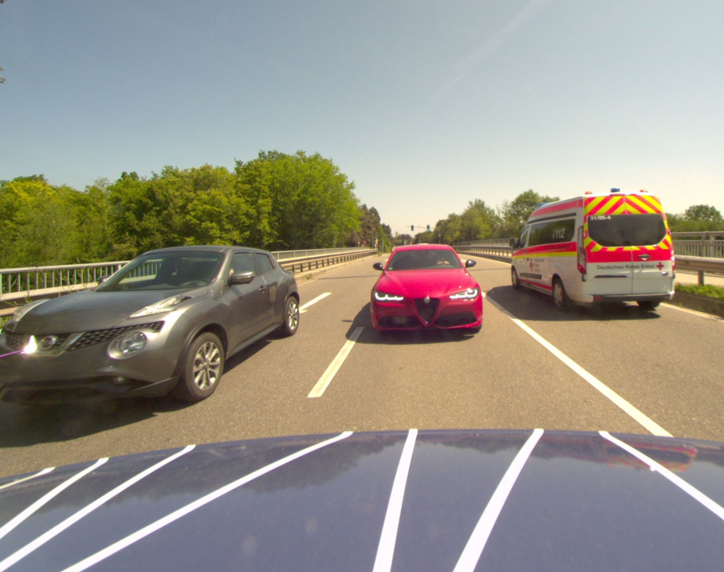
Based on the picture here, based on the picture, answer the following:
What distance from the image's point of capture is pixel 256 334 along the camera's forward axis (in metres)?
5.30

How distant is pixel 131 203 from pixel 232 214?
13.0 meters

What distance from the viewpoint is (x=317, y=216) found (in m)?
52.2

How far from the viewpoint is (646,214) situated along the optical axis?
4.86 meters

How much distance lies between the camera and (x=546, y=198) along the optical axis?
51625 mm

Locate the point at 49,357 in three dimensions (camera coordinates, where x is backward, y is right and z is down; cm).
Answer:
(-360, -256, 57)

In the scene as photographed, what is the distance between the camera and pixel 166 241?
43010mm

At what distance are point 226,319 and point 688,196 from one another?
6698 millimetres

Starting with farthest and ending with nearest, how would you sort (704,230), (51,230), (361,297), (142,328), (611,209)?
(704,230)
(51,230)
(361,297)
(611,209)
(142,328)

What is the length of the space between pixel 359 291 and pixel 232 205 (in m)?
32.6

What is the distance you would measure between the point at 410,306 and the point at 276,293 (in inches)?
83.5

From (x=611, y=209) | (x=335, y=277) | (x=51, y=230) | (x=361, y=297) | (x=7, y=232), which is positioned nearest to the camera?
(x=611, y=209)

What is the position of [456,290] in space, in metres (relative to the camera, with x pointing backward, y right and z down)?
(-5.80, 1.52, 0.08)

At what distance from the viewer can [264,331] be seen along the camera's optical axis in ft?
18.2

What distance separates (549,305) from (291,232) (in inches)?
2077

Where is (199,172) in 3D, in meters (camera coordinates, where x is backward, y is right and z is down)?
(-44.70, -18.41, -13.29)

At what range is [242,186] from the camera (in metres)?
43.1

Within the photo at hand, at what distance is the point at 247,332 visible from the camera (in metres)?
5.05

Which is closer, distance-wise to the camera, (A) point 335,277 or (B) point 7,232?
(A) point 335,277

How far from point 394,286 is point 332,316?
9.80 feet

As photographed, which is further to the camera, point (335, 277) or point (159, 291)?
point (335, 277)

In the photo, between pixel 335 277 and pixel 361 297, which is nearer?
pixel 361 297

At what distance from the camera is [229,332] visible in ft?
15.2
